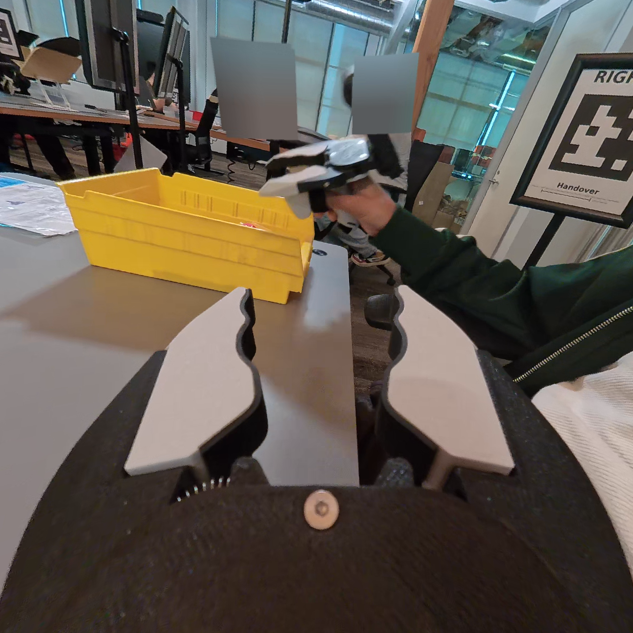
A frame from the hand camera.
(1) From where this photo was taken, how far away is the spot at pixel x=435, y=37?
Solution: 2098 mm
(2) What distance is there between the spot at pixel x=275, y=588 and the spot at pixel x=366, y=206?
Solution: 400 mm
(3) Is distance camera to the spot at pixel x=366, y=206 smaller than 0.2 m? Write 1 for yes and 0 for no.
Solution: 0
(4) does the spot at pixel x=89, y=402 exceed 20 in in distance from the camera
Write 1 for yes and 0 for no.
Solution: 0
